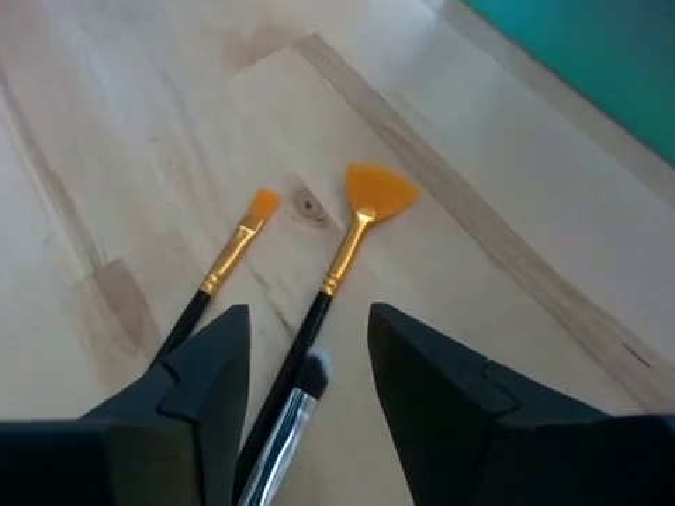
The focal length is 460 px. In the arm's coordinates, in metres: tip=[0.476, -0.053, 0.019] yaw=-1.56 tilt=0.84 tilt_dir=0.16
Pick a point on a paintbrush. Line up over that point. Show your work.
Paintbrush: at (383, 194)
Spot straight below the gripper: (326, 352)
Gap right in the image ≈ 0.022 m
Gap up in the image ≈ 0.052 m
Image right, in the arm's axes = (cos(yaw), sin(yaw)) = (cos(-1.56), sin(-1.56)) = (0.011, -1.000)
Image up, in the arm's axes = (-sin(yaw), cos(yaw)) = (1.000, 0.011)
Move = gap right * image right + gap up * image up = 0.022 * (0.011, -1.000) + 0.052 * (1.000, 0.011) = (0.052, -0.021) m
Goal = tip + move = (0.476, -0.053) + (0.052, -0.021) = (0.528, -0.074) m
Distance to move = sqrt(0.052^2 + (-0.021)^2) = 0.056 m
Lined up to begin with (within 0.02 m)? 0.056 >= 0.02, so no
